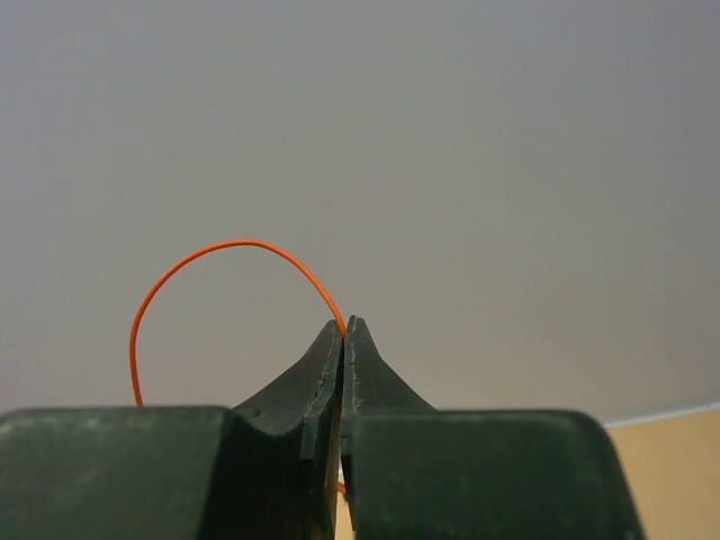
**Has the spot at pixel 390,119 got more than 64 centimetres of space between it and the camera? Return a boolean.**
False

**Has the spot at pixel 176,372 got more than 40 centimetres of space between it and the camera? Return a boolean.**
True

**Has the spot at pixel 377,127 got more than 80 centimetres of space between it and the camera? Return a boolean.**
False

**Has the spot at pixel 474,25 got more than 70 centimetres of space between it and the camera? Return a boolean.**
False

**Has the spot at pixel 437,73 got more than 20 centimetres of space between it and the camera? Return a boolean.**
True

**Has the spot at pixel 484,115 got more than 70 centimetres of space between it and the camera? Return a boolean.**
False

